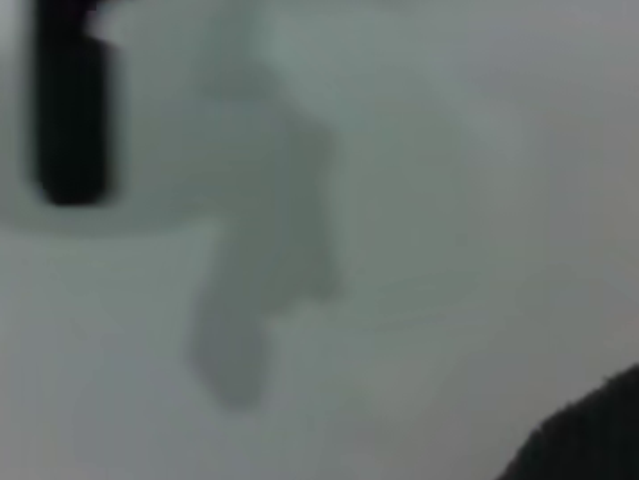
How far away from the viewer does the point at [347, 355] sit, in inches?
9.3
what is distance of the point at [288, 475] to the camera
Give it in inches.
9.0
am i right that the point at [593, 138] is further from camera than the point at [49, 473]
Yes.
